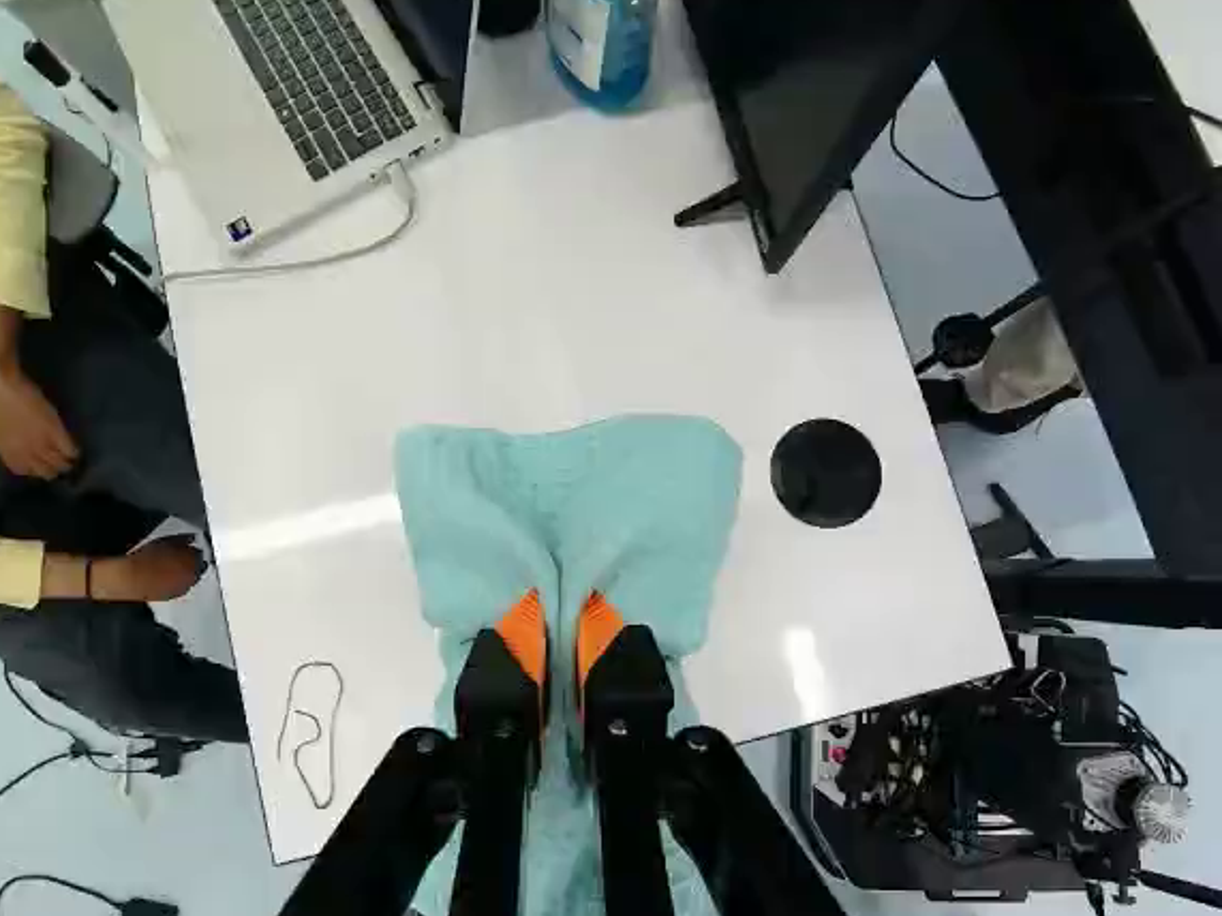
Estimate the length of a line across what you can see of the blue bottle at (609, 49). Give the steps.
Actual size ≈ 8.5 cm
Edges: (551, 49), (651, 49)
Size in the image = 651 - 551 = 100 px
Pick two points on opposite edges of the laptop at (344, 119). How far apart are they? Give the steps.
Actual size ≈ 27.1 cm
Edges: (157, 119), (456, 119)
Size in the image = 456 - 157 = 299 px
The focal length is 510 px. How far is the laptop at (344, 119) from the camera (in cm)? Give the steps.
Distance = focal length · actual size / size in the image = 510 · 27.1 / 299 = 46.2 cm
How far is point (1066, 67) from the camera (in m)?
0.35
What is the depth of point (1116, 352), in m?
0.39
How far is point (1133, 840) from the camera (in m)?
0.70
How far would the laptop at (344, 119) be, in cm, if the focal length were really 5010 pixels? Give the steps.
Distance = focal length · actual size / size in the image = 5010 · 27.1 / 299 = 454.1 cm
